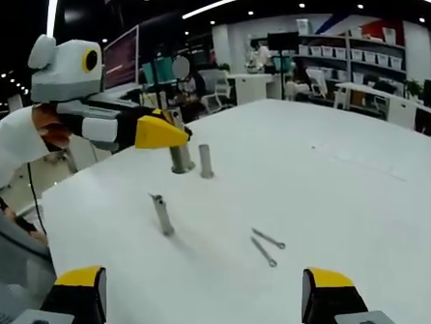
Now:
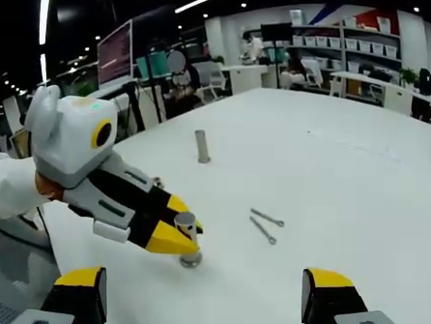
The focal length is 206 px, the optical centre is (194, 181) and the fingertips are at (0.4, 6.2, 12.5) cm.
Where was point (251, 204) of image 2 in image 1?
[252, 223]
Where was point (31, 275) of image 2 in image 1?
[28, 280]
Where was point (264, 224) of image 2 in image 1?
[265, 245]
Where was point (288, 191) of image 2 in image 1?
[290, 210]
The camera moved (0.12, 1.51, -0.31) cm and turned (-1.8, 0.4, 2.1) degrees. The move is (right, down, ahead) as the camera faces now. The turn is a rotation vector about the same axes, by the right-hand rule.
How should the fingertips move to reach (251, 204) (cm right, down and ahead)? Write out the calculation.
Same point in image 1: (252, 223)
Lens distortion: too large to triangulate
Depth by eye ≈ 28.3 cm
Right of the camera ≈ 8.2 cm
Down from the camera ≈ 3.3 cm
From the fingertips = (right, down, depth) - fingertips = (8.2, 3.3, 28.3) - (0.4, 6.2, 12.5) = (7.8, -2.9, 15.8) cm
Between the fingers? no
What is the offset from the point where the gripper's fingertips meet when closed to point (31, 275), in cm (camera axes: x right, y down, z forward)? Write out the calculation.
Same point in image 1: (28, 280)
Lens distortion: too large to triangulate
Depth by eye ≈ 19.8 cm
Right of the camera ≈ -22.9 cm
Down from the camera ≈ 13.2 cm
From the fingertips = (right, down, depth) - fingertips = (-22.9, 13.2, 19.8) - (0.4, 6.2, 12.5) = (-23.3, 7.0, 7.3) cm
Between the fingers? no
